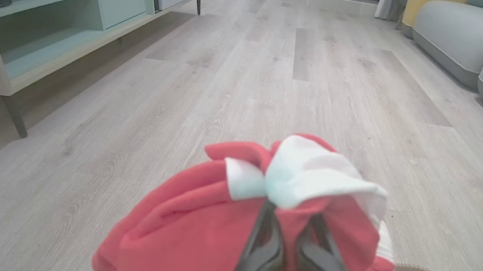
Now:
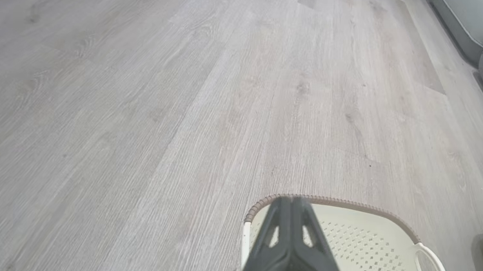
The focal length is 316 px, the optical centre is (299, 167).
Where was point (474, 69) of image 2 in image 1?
[476, 95]
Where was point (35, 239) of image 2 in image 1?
out of view
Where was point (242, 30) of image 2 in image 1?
[248, 117]
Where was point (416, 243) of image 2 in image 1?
out of view
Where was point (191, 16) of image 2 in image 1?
[201, 116]
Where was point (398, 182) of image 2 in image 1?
[425, 227]
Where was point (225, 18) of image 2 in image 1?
[231, 110]
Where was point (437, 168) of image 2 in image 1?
[462, 203]
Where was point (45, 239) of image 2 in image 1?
out of view
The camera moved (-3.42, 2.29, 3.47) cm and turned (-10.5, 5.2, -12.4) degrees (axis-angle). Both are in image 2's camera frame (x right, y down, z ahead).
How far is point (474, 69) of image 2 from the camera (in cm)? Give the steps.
Match in image 1: (476, 95)
Lens distortion: small
With the camera's turn undone = (476, 95) rotated by (10.5, -5.2, 12.4) degrees = (465, 74)
Parallax in x = 465 - 474 = -9 px, too small to triangulate
Estimated depth ≈ 181.6 cm
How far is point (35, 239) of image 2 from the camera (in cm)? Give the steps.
Match in image 1: out of view, so can't triangulate
Estimated depth ≈ 46.4 cm
